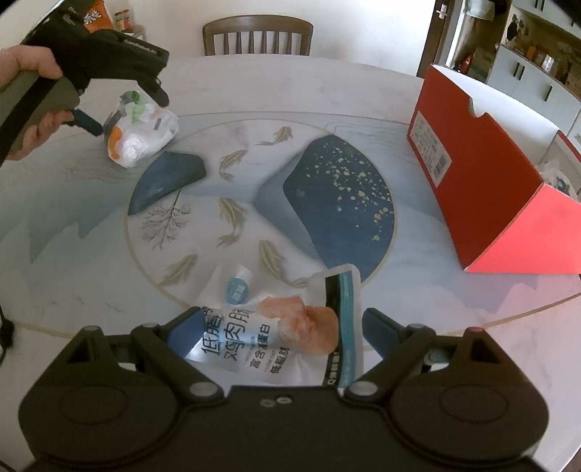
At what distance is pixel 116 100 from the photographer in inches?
12.62

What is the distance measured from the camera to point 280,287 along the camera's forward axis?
168 mm

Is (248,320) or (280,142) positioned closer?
(248,320)

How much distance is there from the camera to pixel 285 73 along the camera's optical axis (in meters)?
0.372

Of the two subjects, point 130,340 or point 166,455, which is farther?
point 130,340

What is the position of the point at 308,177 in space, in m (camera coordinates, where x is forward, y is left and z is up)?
(0.226, -0.014, 0.068)

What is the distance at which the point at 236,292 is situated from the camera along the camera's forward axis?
0.522 feet

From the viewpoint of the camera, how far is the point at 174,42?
2.432 feet

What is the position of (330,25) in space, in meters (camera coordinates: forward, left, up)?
(0.782, -0.154, 0.924)

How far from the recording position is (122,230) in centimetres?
18.2

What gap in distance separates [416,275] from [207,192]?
173 mm

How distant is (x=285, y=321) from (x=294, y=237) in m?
0.082

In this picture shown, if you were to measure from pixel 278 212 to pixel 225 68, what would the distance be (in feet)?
1.181

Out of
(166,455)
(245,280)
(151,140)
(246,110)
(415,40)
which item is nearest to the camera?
(166,455)

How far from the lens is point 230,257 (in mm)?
177

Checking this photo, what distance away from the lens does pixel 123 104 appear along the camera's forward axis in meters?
0.212

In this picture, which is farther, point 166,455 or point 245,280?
point 245,280

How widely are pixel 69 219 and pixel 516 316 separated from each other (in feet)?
1.340

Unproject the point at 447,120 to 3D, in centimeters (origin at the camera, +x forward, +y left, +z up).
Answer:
(19.6, -14.3, 12.5)

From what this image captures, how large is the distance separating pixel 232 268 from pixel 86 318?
0.364ft

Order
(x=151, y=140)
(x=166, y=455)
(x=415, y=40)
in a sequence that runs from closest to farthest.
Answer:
(x=166, y=455) → (x=151, y=140) → (x=415, y=40)

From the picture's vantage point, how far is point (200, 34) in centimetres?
73.6

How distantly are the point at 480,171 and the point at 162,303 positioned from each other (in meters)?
0.243
